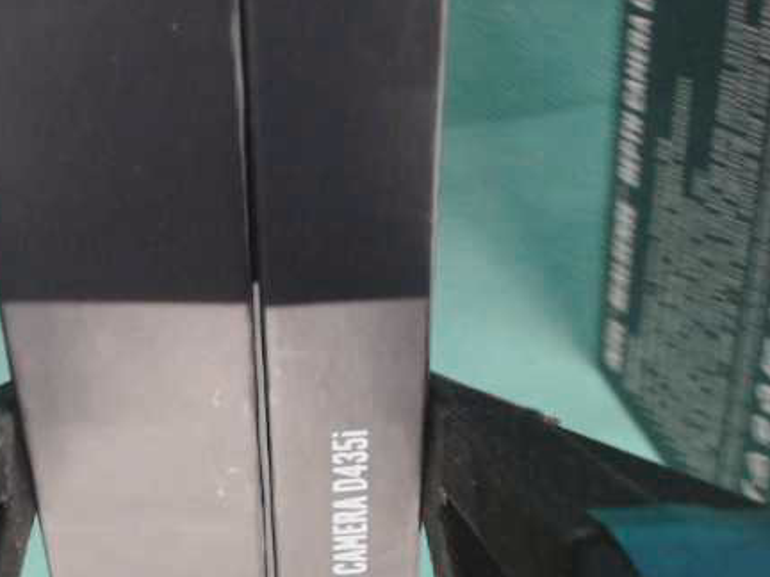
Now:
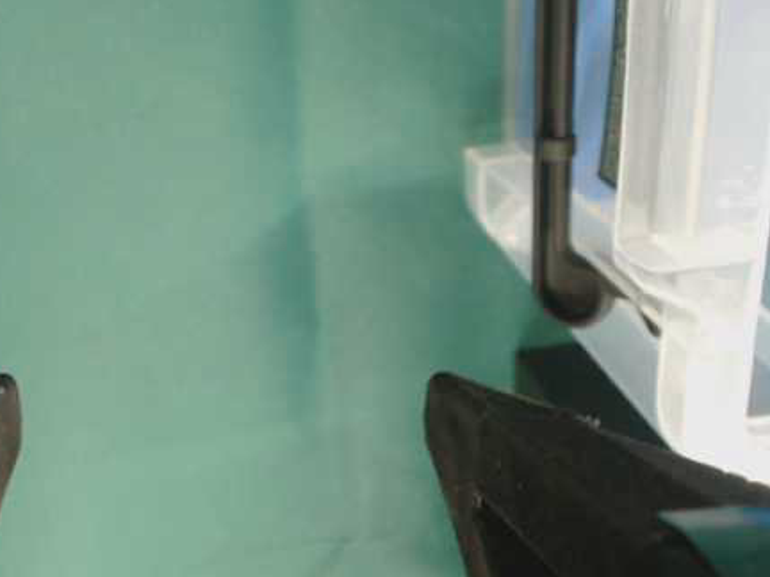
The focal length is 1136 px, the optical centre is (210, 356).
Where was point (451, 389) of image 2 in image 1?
on the gripper
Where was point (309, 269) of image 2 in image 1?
out of view
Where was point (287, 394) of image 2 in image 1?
out of view
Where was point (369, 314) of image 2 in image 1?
out of view
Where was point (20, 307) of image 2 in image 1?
out of view
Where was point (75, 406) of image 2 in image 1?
out of view
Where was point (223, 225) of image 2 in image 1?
out of view
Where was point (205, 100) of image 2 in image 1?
out of view
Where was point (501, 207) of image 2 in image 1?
out of view
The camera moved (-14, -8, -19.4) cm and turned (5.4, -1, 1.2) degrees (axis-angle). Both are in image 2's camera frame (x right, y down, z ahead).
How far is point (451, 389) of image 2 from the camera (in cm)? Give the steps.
Match in image 1: it moves with the camera, so can't triangulate
Depth ≈ 15.0 cm
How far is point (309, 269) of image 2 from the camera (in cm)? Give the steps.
Match in image 1: out of view, so can't triangulate
Depth ≈ 39.6 cm
